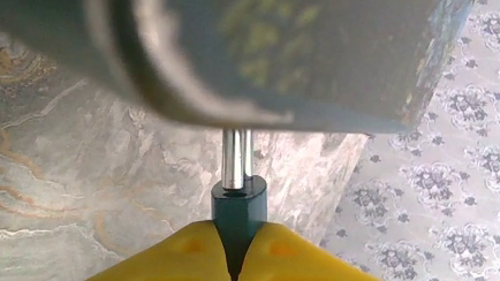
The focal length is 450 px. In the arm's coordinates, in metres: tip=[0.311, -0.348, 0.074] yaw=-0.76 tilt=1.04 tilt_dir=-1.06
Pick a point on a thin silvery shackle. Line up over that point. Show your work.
Thin silvery shackle: at (234, 156)
Where the gripper would land: (46, 144)
Gap right in the image ≈ 0.010 m
Gap up in the image ≈ 0.017 m, ignoring height (the point only appears below the landing spot because of the viewpoint)
Image right, in the arm's axes = (cos(yaw), sin(yaw)) = (cos(-0.76), sin(-0.76)) = (0.725, -0.689)
Image up, in the arm's axes = (-sin(yaw), cos(yaw)) = (0.689, 0.725)
Move = gap right × image right + gap up × image up = 0.010 × (0.725, -0.689) + 0.017 × (0.689, 0.725) = (0.019, 0.005) m
Goal = tip + move = (0.311, -0.348) + (0.019, 0.005) = (0.330, -0.343) m
Length of the move = √(0.019² + 0.005²) = 0.01965 m
Already lined up (within 0.02 m)? 0.01965 < 0.02, so yes
